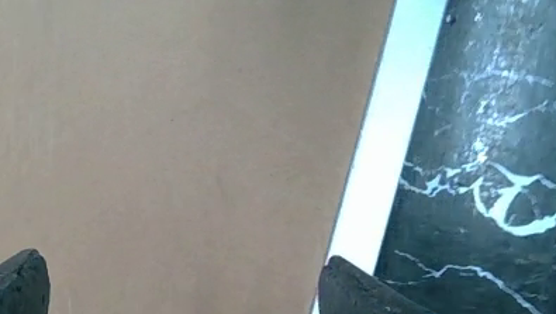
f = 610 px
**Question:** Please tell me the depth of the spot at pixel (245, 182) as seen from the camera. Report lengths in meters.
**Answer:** 0.268

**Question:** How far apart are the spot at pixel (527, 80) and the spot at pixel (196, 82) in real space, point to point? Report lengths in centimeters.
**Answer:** 14.2

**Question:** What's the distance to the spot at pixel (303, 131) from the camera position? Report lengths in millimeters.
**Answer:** 269

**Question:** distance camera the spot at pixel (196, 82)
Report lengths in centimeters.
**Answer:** 27.4

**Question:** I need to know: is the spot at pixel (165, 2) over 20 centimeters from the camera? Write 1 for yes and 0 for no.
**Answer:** 1

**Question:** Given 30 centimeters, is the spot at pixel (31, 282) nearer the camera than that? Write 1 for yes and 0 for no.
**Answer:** 1

